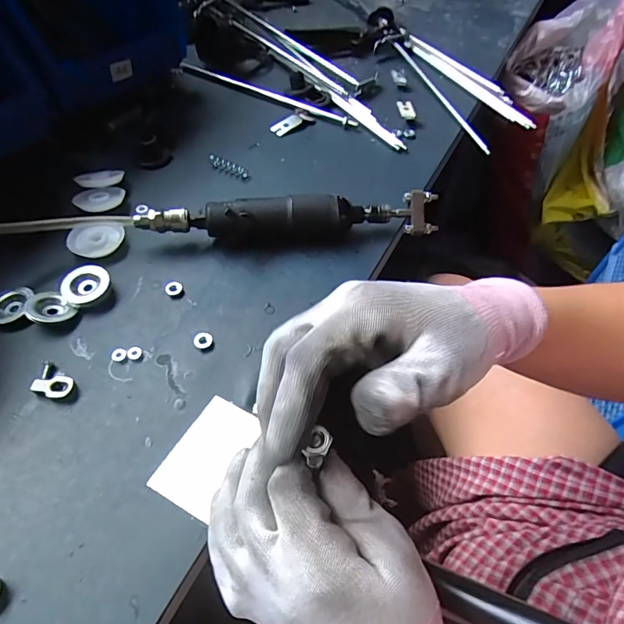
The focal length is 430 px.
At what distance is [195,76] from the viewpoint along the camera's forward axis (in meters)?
0.635

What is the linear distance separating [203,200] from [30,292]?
0.646 ft

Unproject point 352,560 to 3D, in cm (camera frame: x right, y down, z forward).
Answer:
(1.8, 10.9, 19.1)

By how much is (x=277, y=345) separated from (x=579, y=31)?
111.0 cm

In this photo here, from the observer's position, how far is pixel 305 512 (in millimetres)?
193

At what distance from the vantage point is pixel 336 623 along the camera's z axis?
0.607 ft

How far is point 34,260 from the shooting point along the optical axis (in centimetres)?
39.9

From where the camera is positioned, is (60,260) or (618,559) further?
(60,260)

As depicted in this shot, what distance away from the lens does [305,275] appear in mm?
407

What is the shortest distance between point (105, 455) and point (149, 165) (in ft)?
1.095

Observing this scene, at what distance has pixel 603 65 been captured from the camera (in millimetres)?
788

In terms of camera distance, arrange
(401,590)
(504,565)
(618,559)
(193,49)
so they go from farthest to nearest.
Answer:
1. (193,49)
2. (504,565)
3. (618,559)
4. (401,590)

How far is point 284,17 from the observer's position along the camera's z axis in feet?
2.692

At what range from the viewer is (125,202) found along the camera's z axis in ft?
1.513

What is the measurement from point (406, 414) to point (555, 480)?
307 mm

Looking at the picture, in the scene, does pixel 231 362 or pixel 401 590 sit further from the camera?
pixel 231 362

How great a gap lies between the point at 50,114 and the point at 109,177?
3.70 inches

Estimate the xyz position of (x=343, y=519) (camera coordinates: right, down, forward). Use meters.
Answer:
(0.015, 0.097, 0.204)

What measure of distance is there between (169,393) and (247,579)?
0.159 metres

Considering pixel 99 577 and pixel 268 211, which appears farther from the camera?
pixel 268 211

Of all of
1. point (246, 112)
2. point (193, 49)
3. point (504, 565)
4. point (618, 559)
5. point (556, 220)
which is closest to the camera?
point (618, 559)

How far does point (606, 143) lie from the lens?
91.2cm

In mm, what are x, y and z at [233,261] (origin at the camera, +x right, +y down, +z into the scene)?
(-75, -47, 411)
